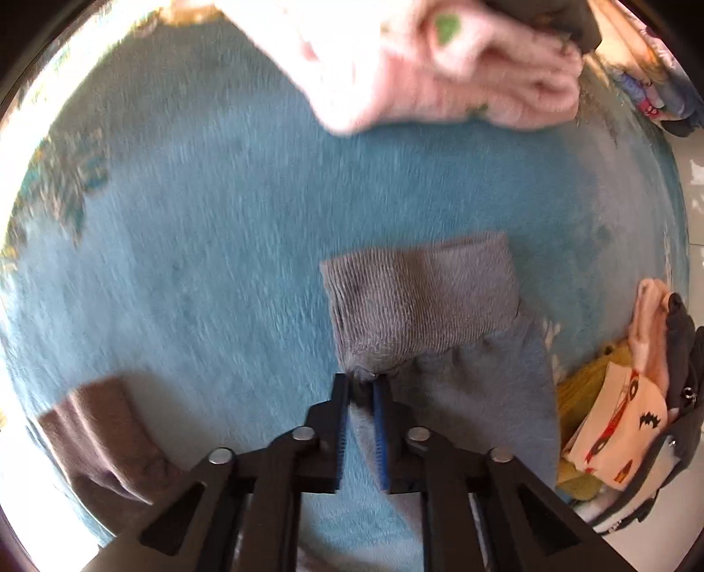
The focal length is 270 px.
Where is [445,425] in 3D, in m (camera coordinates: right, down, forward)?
(0.049, 0.065, 0.130)

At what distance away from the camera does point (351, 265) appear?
12.1cm

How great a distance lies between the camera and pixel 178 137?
11.4 cm

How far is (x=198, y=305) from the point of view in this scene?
0.435 ft

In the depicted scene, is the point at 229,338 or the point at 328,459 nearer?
the point at 328,459

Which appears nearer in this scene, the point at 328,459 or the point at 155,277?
the point at 328,459

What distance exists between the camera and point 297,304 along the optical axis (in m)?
0.148

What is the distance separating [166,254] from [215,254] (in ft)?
0.104

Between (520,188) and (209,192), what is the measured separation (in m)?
0.215

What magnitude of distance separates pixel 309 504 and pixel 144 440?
130 mm

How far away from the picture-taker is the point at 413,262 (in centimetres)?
12.6

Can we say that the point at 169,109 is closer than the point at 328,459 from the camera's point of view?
No

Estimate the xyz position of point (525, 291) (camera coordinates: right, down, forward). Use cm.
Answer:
(12.9, -1.0, 17.6)

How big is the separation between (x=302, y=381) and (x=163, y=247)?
114 millimetres

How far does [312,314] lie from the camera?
0.490 ft

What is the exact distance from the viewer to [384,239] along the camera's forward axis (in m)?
0.150

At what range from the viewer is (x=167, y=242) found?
0.404 ft

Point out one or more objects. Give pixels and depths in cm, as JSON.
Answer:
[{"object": "grey garment", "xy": [423, 299], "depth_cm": 12.6}, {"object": "teal blanket", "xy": [198, 247], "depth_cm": 12.8}]
